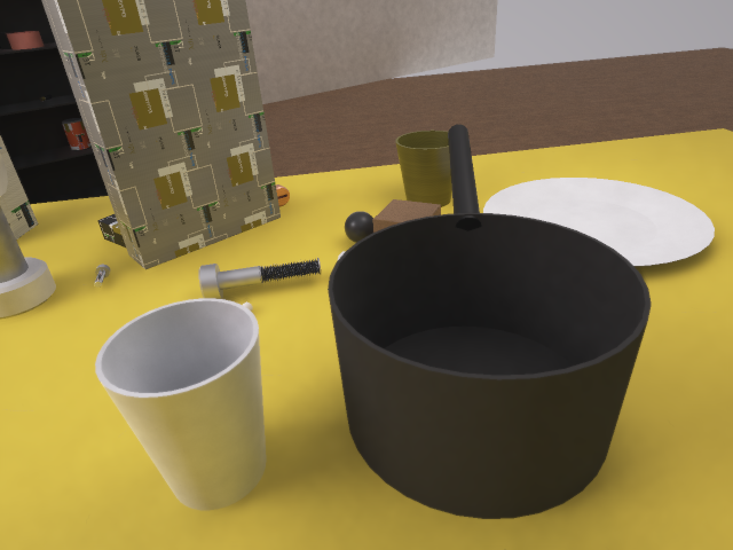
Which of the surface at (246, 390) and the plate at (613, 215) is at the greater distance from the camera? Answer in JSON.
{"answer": "plate at (613, 215)"}
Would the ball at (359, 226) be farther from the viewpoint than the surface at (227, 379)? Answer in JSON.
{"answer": true}
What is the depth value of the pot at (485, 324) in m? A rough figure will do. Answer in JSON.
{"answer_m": 0.46}
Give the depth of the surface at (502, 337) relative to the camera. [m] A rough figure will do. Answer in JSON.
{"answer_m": 0.45}
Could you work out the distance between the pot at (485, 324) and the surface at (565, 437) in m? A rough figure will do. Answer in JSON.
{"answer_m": 0.19}
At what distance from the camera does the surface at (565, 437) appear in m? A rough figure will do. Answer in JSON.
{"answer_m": 0.28}
